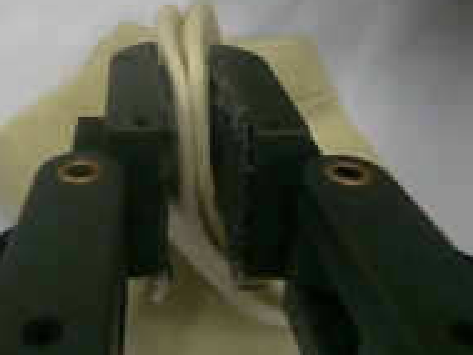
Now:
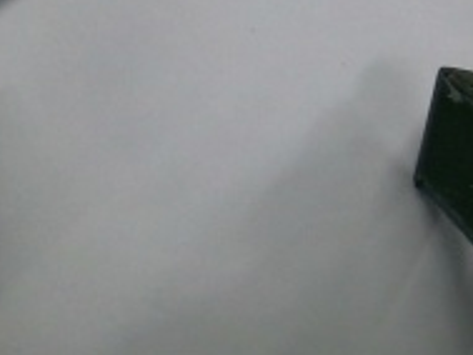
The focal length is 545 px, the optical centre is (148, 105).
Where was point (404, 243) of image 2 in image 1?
out of view
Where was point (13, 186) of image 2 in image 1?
out of view
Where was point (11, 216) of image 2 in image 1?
out of view
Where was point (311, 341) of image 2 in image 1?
out of view
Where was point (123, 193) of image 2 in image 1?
out of view
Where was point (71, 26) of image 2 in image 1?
out of view
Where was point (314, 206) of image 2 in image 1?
out of view
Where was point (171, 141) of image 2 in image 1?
out of view
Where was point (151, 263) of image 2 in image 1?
out of view
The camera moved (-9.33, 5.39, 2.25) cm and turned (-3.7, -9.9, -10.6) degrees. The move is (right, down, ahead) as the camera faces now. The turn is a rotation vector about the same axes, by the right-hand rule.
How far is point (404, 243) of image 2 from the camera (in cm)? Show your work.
Same point in image 1: out of view, so can't triangulate
Estimated depth ≈ 9.6 cm
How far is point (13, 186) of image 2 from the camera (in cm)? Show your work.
Same point in image 1: out of view, so can't triangulate
Estimated depth ≈ 9.9 cm
